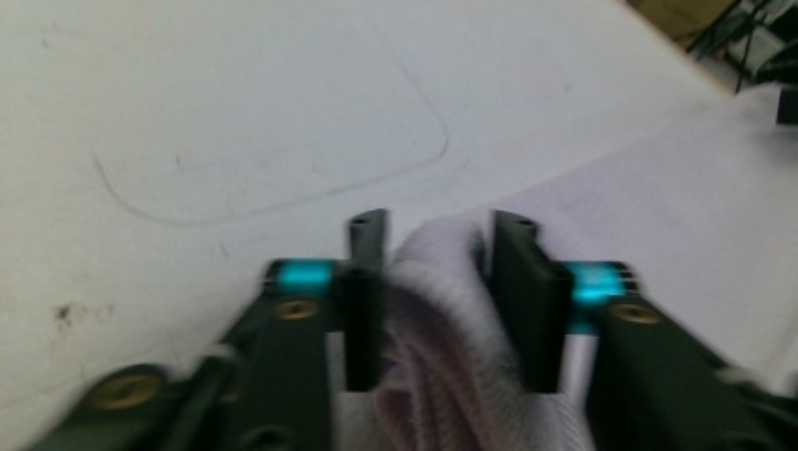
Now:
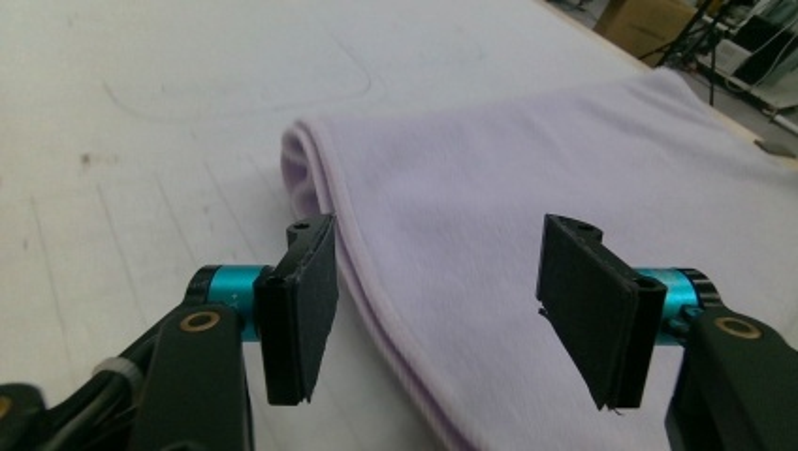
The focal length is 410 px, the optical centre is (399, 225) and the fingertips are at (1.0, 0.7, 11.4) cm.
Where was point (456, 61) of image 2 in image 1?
[541, 97]
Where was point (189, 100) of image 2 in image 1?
[215, 182]
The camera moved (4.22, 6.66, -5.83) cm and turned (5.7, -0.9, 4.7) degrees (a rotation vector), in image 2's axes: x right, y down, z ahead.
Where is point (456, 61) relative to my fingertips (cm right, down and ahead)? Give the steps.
Match in image 1: (541, 97)
Lens distortion: small
Without the rotation = (541, 97) rotated by (-5.7, 0.9, -4.7) degrees = (535, 129)
Shift in x = 535 - 456 = 79 px
Pixels from centre = 535 - 399 = 136 px
Depth = (focal length * move right - pixels from centre * move ahead) / shift = (410 * 4.22 - 136 * (-5.83)) / 79 = (1730.2 - (-792.88)) / 79 = 2523.08 / 79 = 31.9 cm
Right of the camera ~ 4.5 cm
Down from the camera ~ -12.9 cm
Offset = (right, down, depth) - fingertips = (4.5, -12.9, 31.9) - (1.0, 0.7, 11.4) = (3.5, -13.6, 20.5) cm
Would the fingertips close on that exact spot? no
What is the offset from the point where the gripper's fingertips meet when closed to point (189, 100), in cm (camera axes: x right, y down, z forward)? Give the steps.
Match in image 1: (215, 182)
Lens distortion: small
Without the rotation = (215, 182) rotated by (-5.7, 0.9, -4.7) degrees = (222, 238)
Shift in y = 238 - 100 = 138 px
Pixels from centre = 238 - 225 = 13 px
Depth = (focal length * move down - pixels from centre * move ahead) / shift = (410 * 6.66 - 13 * (-5.83)) / 138 = (2730.6 - (-75.79)) / 138 = 2806.39 / 138 = 20.3 cm
Right of the camera ~ -10.5 cm
Down from the camera ~ -6.3 cm
Offset = (right, down, depth) - fingertips = (-10.5, -6.3, 20.3) - (1.0, 0.7, 11.4) = (-11.5, -7.0, 8.9) cm
Would the fingertips close on that exact spot? no
